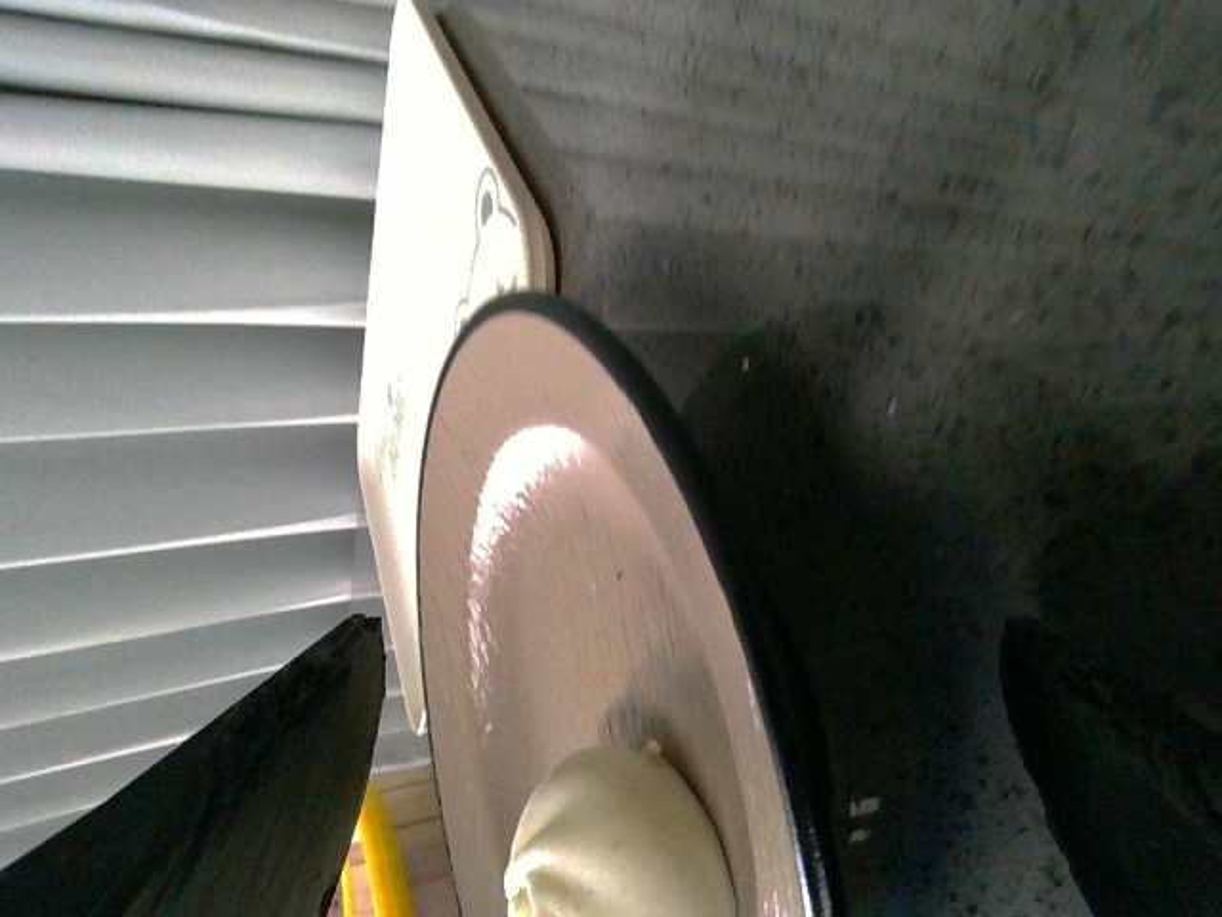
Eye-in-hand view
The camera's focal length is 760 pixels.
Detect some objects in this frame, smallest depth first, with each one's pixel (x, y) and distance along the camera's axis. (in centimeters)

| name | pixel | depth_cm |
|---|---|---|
| cream-colored bun | [606, 831] | 14.8 |
| white plate | [579, 589] | 21.4 |
| white cutting board | [457, 226] | 37.6 |

